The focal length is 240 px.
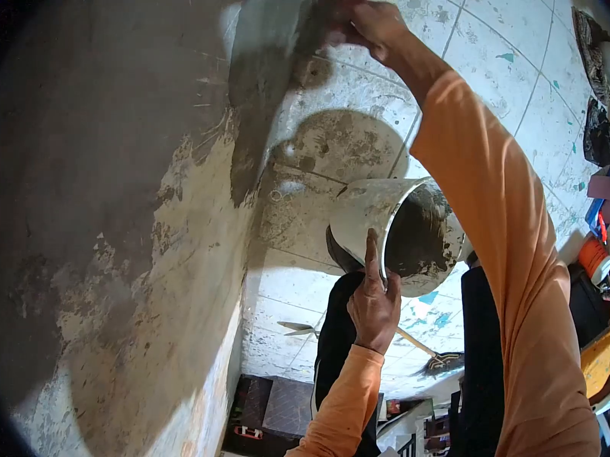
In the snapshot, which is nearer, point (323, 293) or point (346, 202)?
point (346, 202)

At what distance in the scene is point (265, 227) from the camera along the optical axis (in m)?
0.741

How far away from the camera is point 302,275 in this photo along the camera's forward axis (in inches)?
33.85

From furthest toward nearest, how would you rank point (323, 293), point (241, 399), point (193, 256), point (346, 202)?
point (241, 399) → point (323, 293) → point (346, 202) → point (193, 256)

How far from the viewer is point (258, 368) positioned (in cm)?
163.3

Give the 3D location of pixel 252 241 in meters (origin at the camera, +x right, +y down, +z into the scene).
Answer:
(-0.175, 0.045, 0.779)

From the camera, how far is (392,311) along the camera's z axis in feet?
1.078

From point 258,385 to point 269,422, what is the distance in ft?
1.145

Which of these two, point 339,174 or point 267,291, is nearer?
point 339,174

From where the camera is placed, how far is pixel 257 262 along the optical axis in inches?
33.49

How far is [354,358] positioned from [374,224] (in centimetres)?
22.6

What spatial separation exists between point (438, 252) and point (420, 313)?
22.69 inches

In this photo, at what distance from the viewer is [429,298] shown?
0.833 m

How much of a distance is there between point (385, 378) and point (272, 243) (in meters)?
1.471

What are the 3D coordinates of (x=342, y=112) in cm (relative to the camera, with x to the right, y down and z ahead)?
(8.7, -28.2, 51.7)

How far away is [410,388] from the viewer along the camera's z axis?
5.126 ft

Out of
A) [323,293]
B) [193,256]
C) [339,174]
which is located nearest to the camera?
[193,256]

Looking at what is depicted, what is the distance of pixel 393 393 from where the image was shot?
1.689 metres

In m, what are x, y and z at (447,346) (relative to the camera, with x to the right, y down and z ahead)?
(0.894, 0.755, 1.152)

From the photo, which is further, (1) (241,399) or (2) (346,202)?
(1) (241,399)

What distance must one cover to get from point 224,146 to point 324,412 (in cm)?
42.8

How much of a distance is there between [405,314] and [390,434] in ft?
5.614

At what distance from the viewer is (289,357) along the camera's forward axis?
1.357 meters
